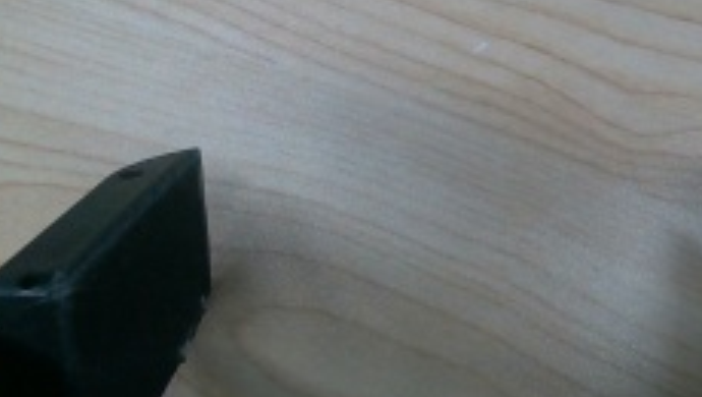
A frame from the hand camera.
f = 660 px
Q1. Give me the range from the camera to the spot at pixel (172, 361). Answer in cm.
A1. Around 9.4 cm.

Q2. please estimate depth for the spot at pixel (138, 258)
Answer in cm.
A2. About 7.6 cm from the camera.

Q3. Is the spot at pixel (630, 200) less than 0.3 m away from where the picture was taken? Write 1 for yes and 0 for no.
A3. 1

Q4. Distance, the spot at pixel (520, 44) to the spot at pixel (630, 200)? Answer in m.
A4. roughly 0.035 m

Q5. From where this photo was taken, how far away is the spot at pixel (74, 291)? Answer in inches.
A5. It's 2.5 in away.

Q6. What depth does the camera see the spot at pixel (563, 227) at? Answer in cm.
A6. 10.7 cm or so.

